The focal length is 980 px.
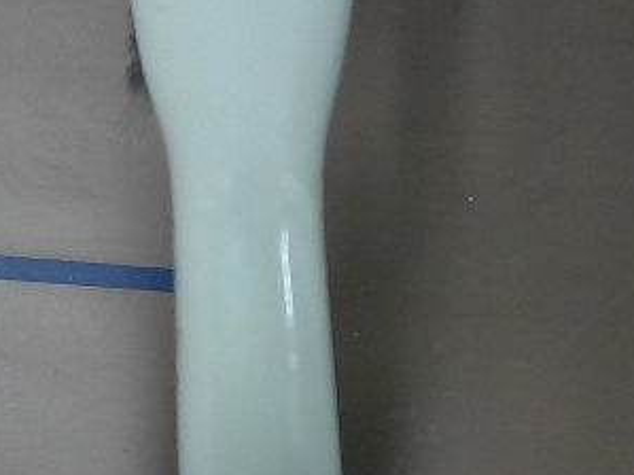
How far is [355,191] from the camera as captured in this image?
40.2 cm

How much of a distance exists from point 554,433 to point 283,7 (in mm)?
321

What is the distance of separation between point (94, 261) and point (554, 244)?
0.187m

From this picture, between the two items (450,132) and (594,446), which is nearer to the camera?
(450,132)

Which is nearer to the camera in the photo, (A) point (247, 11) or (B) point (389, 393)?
(A) point (247, 11)

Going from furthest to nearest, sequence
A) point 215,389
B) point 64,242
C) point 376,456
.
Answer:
point 376,456 → point 64,242 → point 215,389

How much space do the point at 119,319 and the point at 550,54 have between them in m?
0.202

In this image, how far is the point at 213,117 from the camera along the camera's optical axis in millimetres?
146

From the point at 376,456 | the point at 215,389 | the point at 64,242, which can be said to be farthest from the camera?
the point at 376,456

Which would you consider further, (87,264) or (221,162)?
(87,264)

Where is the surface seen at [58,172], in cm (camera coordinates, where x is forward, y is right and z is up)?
(38.9, -10.4, 2.6)

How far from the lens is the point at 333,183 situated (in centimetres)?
40.0

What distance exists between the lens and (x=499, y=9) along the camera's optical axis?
39.4 cm

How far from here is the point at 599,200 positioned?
1.350 ft

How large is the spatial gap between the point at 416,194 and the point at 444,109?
0.035m

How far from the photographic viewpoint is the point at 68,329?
40.1 centimetres

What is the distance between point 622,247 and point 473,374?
79mm

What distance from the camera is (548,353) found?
0.421 meters

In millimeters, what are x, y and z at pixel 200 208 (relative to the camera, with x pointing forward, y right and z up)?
(146, -17, 4)

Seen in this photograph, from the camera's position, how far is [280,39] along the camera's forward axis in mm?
147

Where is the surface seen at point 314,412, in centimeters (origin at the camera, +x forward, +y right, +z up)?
(14.4, 0.0, -2.5)

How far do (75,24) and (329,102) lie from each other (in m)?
0.251

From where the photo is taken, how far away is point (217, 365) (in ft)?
0.466
